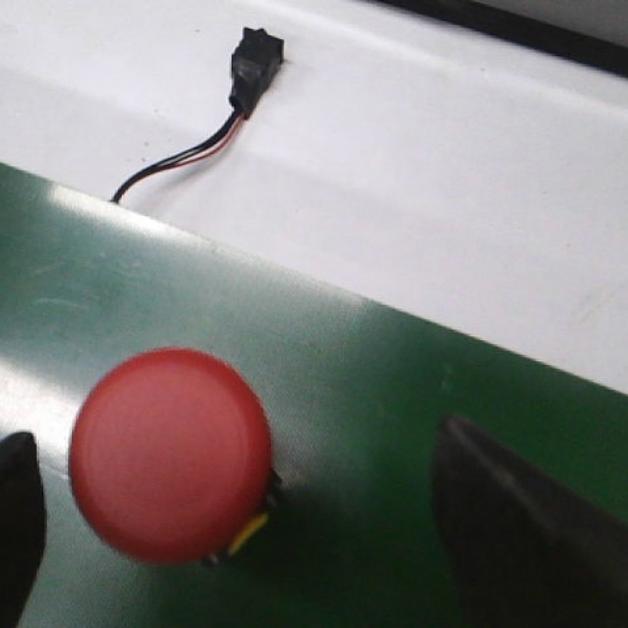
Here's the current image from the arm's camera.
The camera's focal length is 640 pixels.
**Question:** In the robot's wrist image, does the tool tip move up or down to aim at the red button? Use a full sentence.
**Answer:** For pointing at the red button, the required shift in the wrist image is up.

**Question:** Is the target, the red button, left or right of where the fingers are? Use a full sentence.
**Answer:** Horizontally, the red button is offset from the gripper to the left.

